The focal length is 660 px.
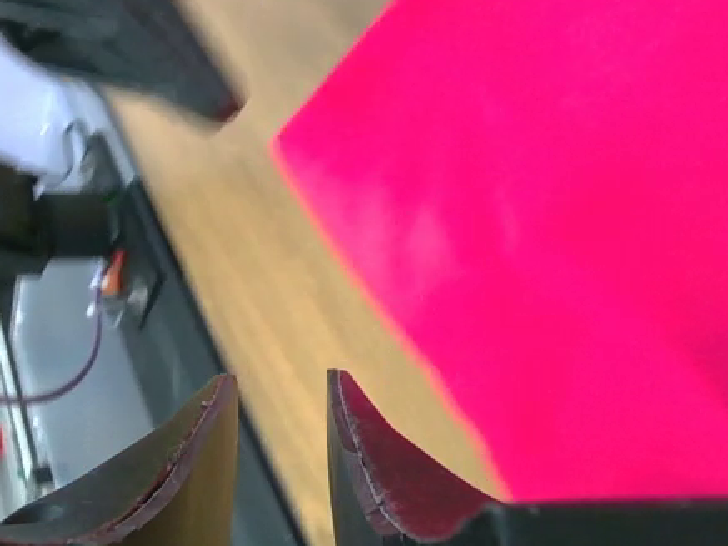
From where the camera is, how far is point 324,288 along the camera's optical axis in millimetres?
326

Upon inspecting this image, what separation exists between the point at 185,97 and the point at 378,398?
161 millimetres

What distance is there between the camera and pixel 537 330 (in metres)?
0.224

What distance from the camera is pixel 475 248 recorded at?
0.241 metres

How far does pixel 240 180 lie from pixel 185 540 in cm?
32.0

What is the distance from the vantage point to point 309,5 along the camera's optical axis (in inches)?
12.54

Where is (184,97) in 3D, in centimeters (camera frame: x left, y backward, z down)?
(5.3, -19.3, -5.2)

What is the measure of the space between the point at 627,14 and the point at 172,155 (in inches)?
13.43

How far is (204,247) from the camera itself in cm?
43.3

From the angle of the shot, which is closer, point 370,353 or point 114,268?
point 370,353

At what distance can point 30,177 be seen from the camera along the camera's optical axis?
0.508 m

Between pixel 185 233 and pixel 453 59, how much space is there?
26.7 centimetres

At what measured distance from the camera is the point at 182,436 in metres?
0.100

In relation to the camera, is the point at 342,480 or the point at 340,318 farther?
the point at 340,318

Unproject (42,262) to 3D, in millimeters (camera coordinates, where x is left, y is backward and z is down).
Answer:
(256, -504, -9)

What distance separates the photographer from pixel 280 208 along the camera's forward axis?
352mm

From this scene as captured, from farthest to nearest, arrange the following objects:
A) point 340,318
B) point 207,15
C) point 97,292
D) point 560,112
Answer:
point 97,292
point 207,15
point 340,318
point 560,112

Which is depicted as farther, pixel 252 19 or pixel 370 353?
pixel 252 19

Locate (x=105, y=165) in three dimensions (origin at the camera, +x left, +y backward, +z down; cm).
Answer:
(22.6, -56.3, -9.4)

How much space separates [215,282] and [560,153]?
0.263m

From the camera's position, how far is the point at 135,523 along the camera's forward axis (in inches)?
2.55

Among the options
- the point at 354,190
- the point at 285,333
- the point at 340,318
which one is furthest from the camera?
the point at 285,333
